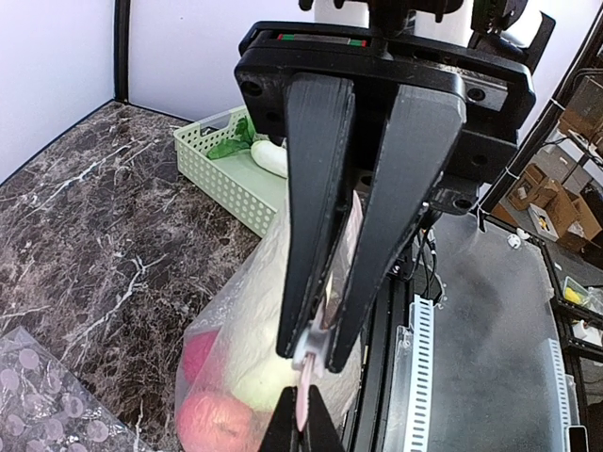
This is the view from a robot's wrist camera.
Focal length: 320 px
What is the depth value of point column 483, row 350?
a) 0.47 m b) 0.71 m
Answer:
a) 0.47 m
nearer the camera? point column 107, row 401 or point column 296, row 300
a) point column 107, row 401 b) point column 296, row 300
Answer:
b) point column 296, row 300
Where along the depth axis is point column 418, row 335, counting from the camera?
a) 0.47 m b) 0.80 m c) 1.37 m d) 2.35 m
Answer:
a) 0.47 m
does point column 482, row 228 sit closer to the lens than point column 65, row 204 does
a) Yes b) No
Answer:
b) No
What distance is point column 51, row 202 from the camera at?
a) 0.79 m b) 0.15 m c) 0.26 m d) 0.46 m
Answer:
d) 0.46 m
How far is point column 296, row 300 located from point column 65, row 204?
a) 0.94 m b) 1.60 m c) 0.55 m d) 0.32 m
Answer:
c) 0.55 m
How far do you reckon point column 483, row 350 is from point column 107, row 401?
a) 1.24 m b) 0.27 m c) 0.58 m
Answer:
c) 0.58 m
